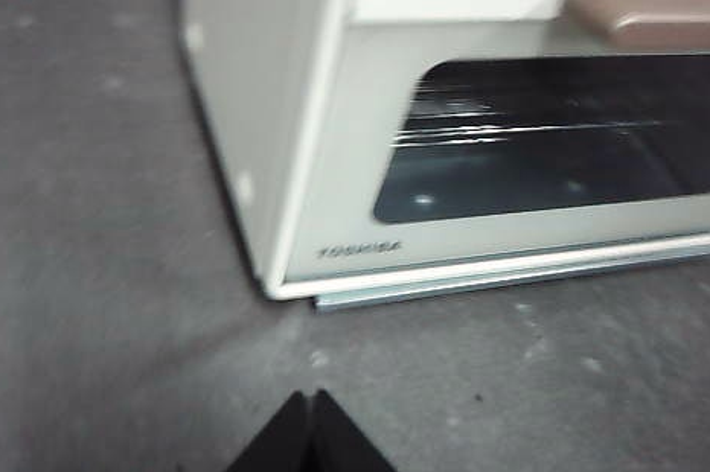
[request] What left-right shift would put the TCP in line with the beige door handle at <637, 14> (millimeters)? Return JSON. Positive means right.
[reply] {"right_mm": 98}
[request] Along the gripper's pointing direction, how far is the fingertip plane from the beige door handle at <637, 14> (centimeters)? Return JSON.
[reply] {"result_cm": 11.9}
